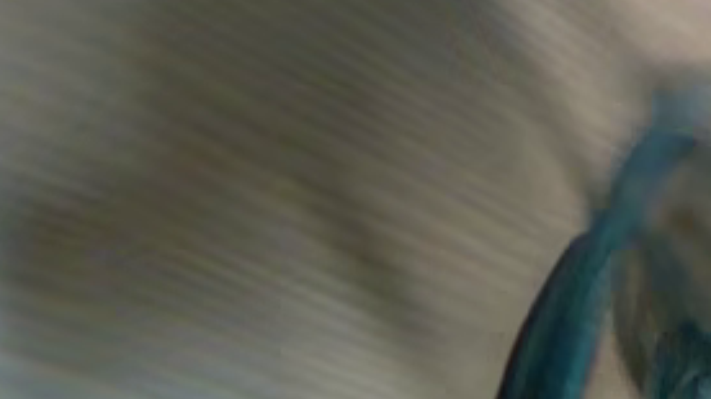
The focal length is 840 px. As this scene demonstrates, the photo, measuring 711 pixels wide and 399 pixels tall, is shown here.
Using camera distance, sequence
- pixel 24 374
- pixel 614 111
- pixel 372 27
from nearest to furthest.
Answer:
pixel 24 374, pixel 372 27, pixel 614 111

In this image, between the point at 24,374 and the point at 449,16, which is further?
the point at 449,16

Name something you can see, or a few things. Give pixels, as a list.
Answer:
- black cable (578, 310)

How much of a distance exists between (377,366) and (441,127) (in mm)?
53

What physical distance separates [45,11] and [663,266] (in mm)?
148

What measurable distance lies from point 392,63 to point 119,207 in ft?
0.204

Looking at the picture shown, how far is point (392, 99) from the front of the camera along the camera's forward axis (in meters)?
0.178

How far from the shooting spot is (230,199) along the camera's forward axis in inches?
6.51

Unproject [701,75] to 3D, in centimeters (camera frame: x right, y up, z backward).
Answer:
(9.0, 3.2, -20.8)

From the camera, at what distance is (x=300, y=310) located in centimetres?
17.0

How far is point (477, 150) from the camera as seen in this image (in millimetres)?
185

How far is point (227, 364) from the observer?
0.540 ft

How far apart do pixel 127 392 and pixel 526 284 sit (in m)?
0.088

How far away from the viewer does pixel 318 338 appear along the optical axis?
6.72 inches

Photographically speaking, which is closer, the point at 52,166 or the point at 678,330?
the point at 52,166

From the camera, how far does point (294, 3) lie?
0.171m

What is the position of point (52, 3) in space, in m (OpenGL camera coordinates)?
(-0.053, 0.034, -0.156)

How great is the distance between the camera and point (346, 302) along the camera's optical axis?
0.173 meters
